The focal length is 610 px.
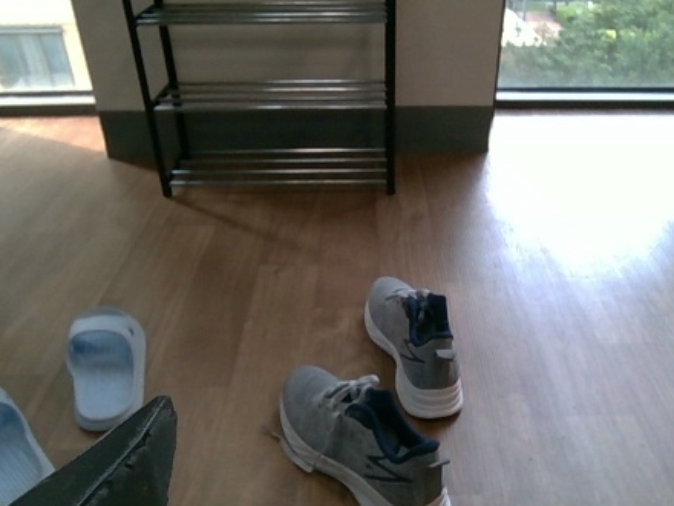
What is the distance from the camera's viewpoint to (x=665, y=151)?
1509mm

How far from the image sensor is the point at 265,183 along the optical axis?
1427 mm

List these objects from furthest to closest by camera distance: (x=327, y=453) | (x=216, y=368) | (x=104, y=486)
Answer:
(x=216, y=368) > (x=327, y=453) > (x=104, y=486)

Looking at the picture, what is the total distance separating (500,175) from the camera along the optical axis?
4.668ft

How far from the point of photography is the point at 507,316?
94.8 cm

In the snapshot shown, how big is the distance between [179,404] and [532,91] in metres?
1.471

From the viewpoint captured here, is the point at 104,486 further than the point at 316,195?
No

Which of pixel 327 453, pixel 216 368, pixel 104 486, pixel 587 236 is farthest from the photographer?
pixel 587 236

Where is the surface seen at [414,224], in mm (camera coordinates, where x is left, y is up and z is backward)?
(-157, 57, -1232)

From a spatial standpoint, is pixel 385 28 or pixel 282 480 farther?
pixel 385 28

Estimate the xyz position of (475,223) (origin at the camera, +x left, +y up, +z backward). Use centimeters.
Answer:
(-28.1, 6.0, -122.5)

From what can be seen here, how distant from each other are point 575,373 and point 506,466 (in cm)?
20.5

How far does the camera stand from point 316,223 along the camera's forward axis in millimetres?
1258

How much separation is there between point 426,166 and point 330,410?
0.926 metres

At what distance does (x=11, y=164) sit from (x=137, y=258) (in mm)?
665

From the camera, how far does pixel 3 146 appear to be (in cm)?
172.6

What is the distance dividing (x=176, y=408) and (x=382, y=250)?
493mm

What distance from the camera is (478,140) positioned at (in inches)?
60.59

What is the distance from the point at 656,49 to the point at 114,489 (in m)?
2.013

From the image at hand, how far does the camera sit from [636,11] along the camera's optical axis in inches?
66.51

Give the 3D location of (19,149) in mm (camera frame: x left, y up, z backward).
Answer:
(846, 275, -1698)

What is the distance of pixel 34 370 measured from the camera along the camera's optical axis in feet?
2.931

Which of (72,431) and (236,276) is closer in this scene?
(72,431)
